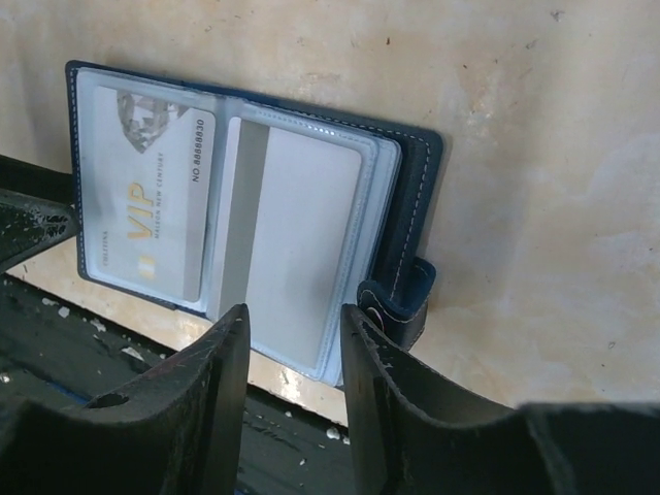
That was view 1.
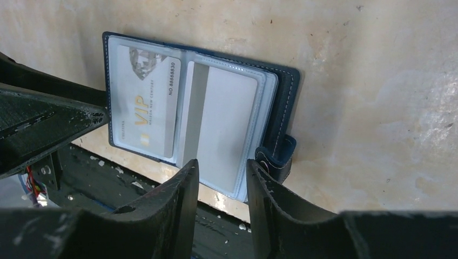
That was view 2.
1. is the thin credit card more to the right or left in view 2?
left
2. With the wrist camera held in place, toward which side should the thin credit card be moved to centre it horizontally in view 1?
right
